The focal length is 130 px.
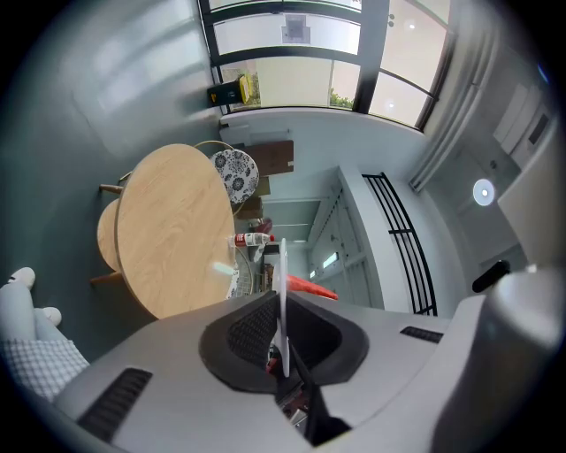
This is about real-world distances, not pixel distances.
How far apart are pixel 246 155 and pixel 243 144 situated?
1710 millimetres

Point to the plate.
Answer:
[282,283]

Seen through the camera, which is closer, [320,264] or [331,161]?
[331,161]

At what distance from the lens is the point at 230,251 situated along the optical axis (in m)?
0.615

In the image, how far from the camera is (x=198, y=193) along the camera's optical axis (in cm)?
38.3

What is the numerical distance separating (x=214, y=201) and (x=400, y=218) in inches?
120.95

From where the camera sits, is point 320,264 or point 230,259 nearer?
point 230,259

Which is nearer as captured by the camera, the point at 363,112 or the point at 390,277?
the point at 390,277

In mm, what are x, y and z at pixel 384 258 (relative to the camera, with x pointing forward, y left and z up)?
(1607, -1489, -480)

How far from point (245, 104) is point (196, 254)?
2.614 metres

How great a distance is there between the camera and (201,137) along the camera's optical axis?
1.407 m

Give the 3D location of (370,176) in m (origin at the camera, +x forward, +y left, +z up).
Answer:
(2.715, -2.147, 1.166)

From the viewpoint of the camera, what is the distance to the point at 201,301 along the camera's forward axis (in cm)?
33.6

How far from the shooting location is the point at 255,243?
0.602 m

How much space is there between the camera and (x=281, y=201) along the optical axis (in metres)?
3.587

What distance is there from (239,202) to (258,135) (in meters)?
1.803

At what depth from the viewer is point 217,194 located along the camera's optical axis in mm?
518

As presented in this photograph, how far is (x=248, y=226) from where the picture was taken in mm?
4173
